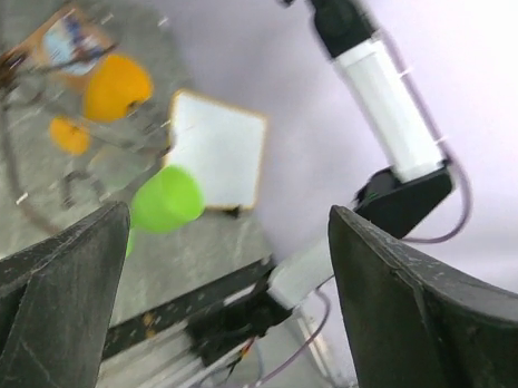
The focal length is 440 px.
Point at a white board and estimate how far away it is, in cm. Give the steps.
Pixel: (218, 137)
Edge pixels: (206, 207), (221, 102)
Apparent span = sqrt((221 - 206)**2 + (207 - 102)**2) = 106 px
Actual span ~ 21.0 cm
Depth = focal length * actual span / apparent span = 440 * 21.0 / 106 = 87.2 cm
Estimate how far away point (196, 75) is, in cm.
115.9
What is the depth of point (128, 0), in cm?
108.0
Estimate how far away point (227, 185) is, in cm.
91.0
